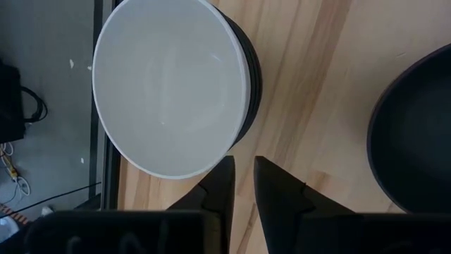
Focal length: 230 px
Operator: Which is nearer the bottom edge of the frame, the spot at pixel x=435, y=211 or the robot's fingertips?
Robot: the spot at pixel x=435, y=211
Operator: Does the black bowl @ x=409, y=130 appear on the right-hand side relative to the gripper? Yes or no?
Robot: yes
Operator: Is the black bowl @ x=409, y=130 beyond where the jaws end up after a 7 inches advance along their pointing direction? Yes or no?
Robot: no
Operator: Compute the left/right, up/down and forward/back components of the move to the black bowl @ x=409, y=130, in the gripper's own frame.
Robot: right by 6.7 inches, then down by 0.8 inches, then forward by 4.4 inches
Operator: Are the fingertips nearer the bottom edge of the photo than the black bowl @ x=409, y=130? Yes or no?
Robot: yes
